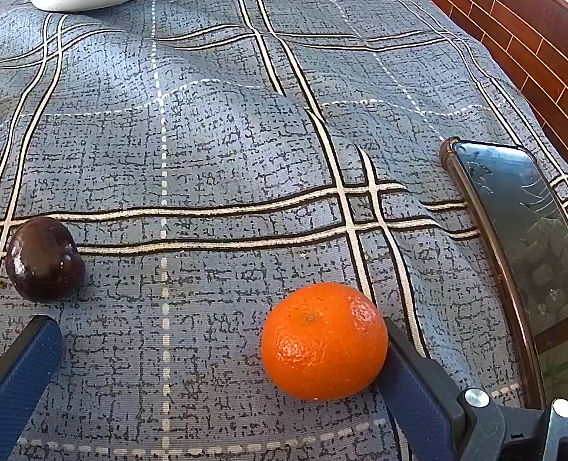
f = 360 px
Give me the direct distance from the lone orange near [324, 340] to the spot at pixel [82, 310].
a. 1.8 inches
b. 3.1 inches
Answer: b
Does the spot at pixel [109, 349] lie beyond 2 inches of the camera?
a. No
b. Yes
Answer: b
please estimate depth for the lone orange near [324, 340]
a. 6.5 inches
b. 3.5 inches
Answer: b
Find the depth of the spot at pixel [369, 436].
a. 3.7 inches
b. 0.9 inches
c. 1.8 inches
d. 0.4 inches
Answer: a
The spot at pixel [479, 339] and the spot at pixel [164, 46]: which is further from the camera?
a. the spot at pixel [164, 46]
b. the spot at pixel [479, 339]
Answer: a
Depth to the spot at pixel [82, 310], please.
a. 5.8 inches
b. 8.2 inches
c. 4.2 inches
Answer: c
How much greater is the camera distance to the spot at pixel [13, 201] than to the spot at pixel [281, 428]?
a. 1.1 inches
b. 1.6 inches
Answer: a
